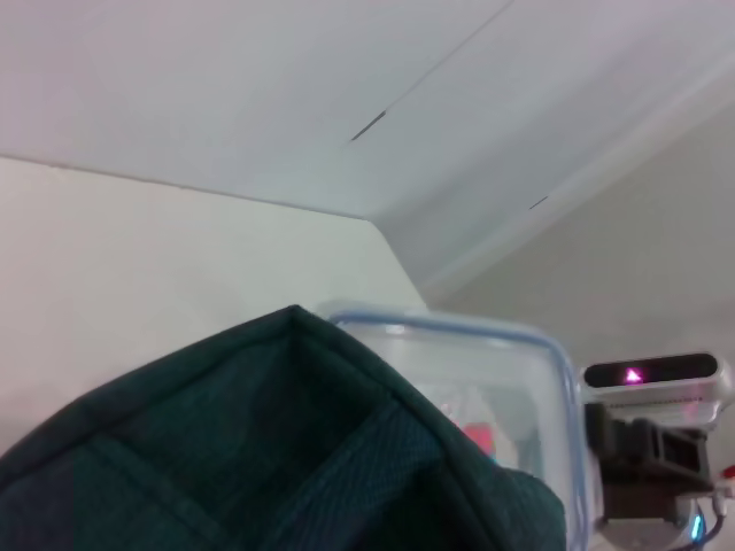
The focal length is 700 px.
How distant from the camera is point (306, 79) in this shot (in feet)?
1.753

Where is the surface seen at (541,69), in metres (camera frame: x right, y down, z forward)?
(0.190, -0.220, 0.740)

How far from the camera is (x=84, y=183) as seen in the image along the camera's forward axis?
0.498 meters

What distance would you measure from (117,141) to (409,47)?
0.240m

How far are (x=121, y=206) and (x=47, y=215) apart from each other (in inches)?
2.75

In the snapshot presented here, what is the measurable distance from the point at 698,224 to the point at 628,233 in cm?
13.3

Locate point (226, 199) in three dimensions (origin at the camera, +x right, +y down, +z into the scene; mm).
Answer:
(-122, -73, 644)

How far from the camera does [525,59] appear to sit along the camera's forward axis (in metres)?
0.698

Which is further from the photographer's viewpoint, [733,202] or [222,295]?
[733,202]

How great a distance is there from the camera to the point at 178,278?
529mm

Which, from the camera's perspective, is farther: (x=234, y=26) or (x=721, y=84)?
(x=721, y=84)

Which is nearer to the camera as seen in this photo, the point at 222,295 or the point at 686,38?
the point at 222,295

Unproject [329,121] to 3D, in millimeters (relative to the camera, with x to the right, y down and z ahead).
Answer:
(-27, -138, 612)

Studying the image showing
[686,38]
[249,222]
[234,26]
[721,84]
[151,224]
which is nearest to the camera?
[234,26]

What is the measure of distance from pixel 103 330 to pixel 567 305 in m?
1.266

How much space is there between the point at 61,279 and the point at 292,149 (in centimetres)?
25.5

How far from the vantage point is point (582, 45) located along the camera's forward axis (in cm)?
73.8

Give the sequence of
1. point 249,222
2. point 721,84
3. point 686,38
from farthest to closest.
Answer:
1. point 721,84
2. point 686,38
3. point 249,222

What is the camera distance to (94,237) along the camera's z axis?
1.574 feet

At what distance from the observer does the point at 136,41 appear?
1.345 ft

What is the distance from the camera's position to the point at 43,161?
0.470 m

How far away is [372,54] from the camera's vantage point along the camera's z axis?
0.548m

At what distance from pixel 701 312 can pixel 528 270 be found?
0.356m
